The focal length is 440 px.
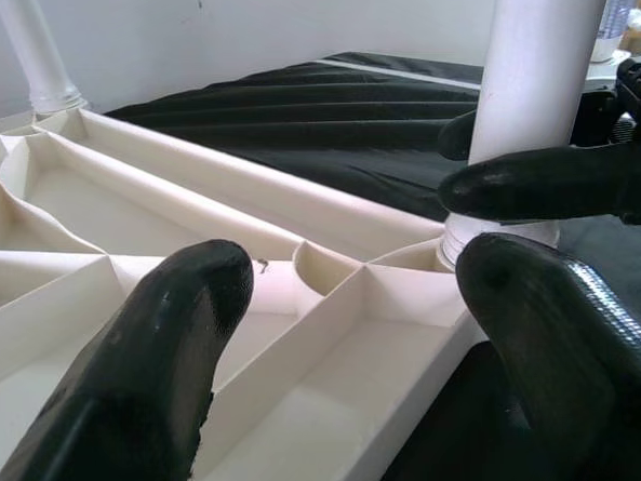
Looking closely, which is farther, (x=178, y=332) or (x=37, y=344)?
(x=37, y=344)

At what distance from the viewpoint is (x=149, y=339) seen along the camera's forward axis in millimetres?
61

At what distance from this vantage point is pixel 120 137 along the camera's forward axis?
35.3cm

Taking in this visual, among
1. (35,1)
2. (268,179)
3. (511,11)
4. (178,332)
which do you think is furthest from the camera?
(35,1)

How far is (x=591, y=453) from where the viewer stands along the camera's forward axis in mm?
62

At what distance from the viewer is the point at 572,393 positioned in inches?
2.52

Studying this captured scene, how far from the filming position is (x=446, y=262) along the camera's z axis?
190mm

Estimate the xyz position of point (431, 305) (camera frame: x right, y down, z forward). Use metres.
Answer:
(0.048, 0.028, 0.186)

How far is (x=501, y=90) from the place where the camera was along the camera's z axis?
157 millimetres

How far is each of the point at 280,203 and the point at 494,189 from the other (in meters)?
0.14

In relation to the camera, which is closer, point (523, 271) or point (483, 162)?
point (523, 271)

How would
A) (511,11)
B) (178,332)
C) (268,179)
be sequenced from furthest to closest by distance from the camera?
(268,179) → (511,11) → (178,332)

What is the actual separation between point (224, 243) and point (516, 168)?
0.375 ft

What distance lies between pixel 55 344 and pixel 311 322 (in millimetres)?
110

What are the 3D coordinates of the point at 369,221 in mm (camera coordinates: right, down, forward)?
(26, -11, 232)

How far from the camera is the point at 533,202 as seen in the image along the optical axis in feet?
0.51

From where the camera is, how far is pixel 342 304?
18.3cm

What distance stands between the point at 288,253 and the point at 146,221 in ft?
0.35

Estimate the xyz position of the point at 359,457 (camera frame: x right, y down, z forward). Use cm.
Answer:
(1.2, 6.8, 13.5)

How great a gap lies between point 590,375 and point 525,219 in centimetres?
11.0

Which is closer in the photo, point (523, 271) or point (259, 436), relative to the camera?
point (523, 271)

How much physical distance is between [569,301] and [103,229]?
25.9cm

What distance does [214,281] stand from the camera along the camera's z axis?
0.263 ft
